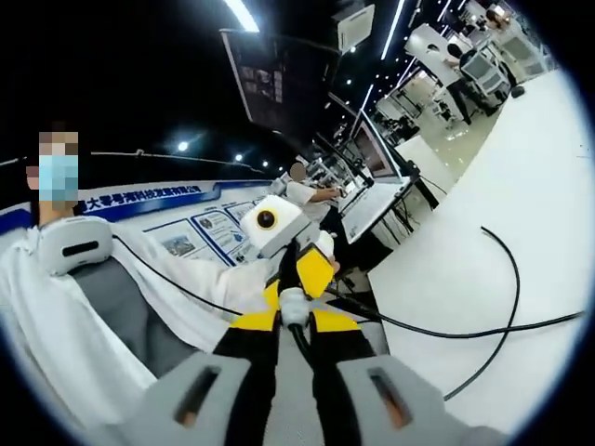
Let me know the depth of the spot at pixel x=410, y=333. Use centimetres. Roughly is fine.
28

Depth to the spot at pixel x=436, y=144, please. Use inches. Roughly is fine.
118

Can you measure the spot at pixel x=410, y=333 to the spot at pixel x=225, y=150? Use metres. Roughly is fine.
3.94

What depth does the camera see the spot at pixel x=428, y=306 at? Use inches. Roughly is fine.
11

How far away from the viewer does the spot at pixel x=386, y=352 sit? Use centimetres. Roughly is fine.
29

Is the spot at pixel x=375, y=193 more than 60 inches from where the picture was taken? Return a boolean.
false

